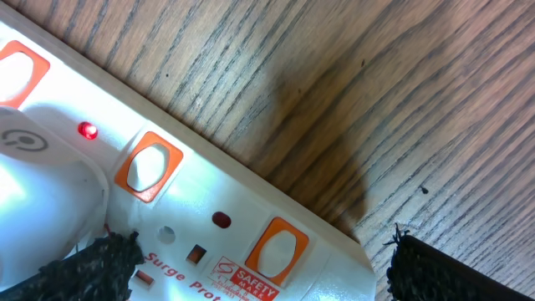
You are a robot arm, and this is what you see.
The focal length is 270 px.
From the end effector fingertips to the small red light it is 3in.
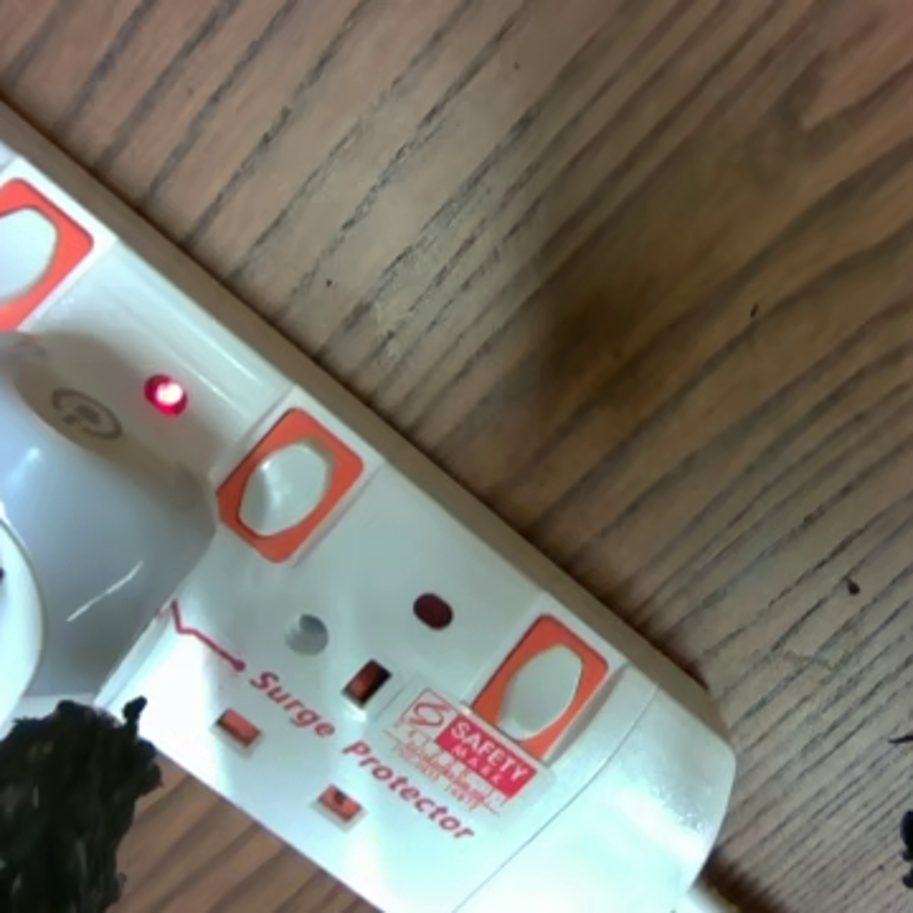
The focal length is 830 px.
From the end effector fingertips to the small red light at (x=166, y=394) it is 3in.
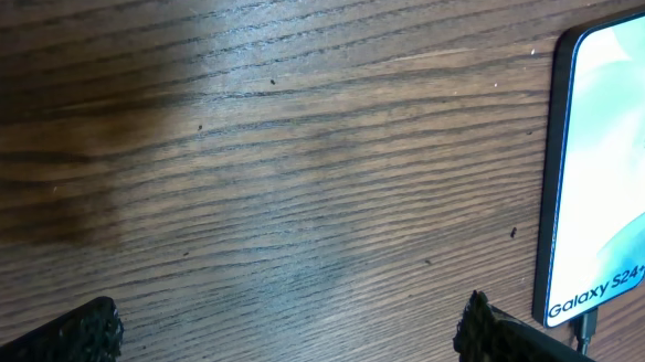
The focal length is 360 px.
From the end effector fingertips to the phone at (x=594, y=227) it is 7in.
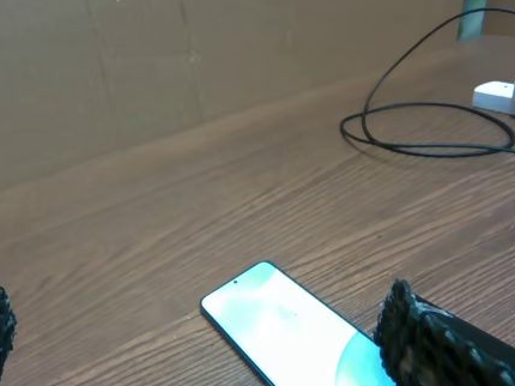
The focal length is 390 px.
From the end effector fingertips to the phone it is 8in.
